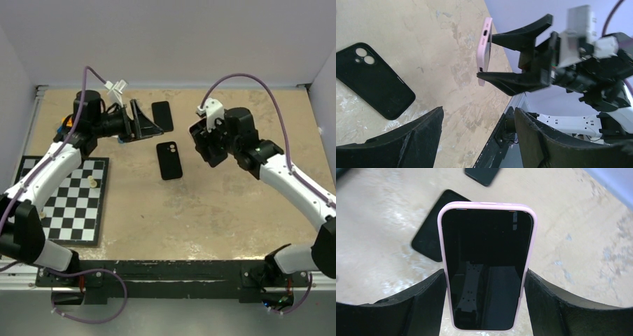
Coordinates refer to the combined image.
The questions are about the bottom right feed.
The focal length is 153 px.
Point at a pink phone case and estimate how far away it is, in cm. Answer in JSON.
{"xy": [441, 224], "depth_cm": 11.2}
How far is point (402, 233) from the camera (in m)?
0.315
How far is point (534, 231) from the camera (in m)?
0.115
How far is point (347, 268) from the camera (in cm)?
29.4
